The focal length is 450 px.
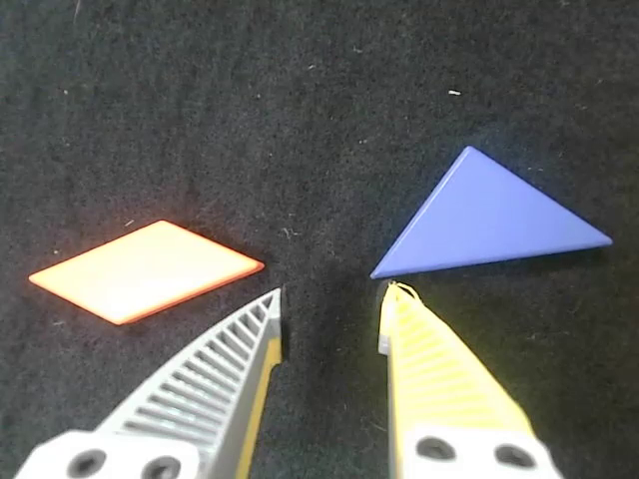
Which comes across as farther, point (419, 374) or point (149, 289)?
point (149, 289)

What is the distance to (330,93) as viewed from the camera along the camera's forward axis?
151 millimetres

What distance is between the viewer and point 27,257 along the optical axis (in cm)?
16.5

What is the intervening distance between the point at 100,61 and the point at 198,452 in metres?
0.149

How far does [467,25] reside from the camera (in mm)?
145

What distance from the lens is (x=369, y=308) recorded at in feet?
0.470

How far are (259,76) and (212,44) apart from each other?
2.1 cm

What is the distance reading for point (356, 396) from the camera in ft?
0.467

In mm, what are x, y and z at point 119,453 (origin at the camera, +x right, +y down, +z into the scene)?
(-30, 34, 71)

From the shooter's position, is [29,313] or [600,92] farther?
[29,313]

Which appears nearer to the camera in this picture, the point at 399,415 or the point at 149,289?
the point at 399,415

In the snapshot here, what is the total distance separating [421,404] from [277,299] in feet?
0.156

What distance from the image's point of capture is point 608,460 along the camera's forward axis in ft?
0.422

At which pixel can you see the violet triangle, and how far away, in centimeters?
(489,225), 12.9 centimeters

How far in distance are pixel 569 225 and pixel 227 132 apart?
0.110 m

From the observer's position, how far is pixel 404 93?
147mm

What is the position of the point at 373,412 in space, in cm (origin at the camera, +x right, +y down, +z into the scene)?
(2.0, 5.5, 14.1)

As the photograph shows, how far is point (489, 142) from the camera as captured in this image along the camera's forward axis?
141 mm
